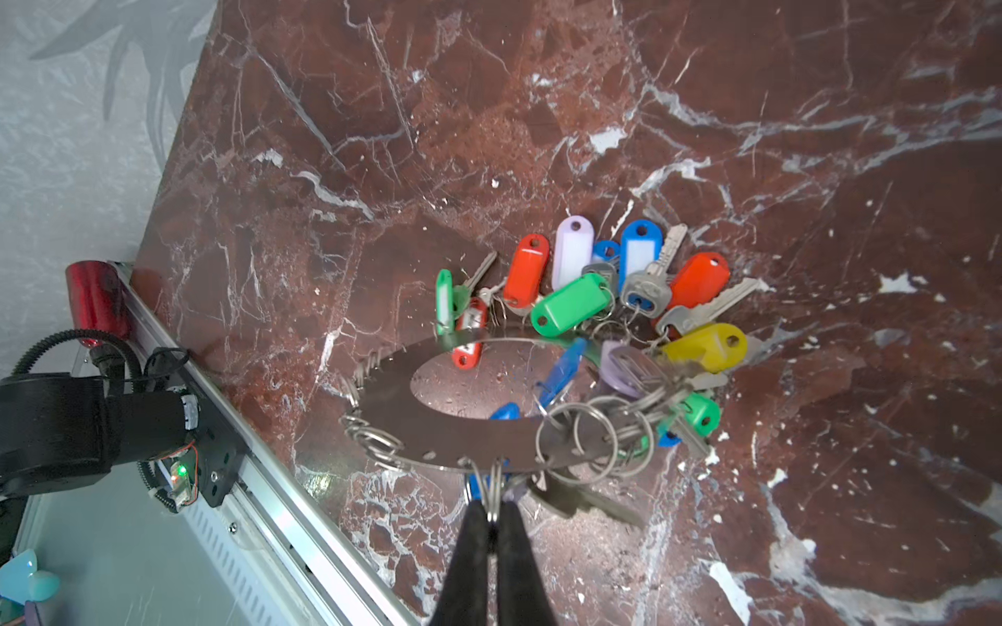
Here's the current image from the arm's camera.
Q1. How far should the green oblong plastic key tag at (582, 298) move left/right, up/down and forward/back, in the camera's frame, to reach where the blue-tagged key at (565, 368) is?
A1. Left by 1 cm; down by 4 cm; back by 0 cm.

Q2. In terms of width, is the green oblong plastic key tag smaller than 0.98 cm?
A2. No.

